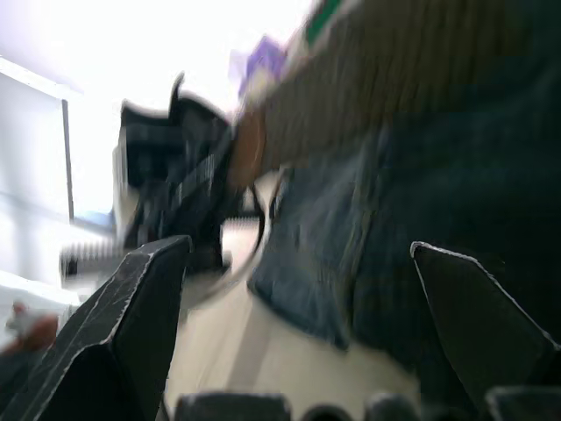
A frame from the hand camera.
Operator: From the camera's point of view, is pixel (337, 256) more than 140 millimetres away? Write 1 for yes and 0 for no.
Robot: 1
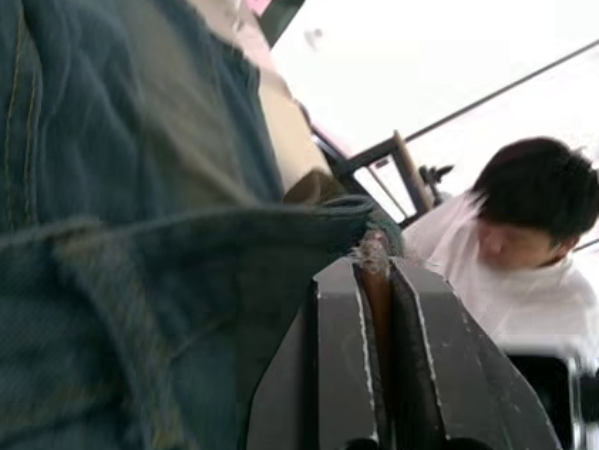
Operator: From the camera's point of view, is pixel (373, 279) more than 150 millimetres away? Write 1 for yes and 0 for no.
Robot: 0
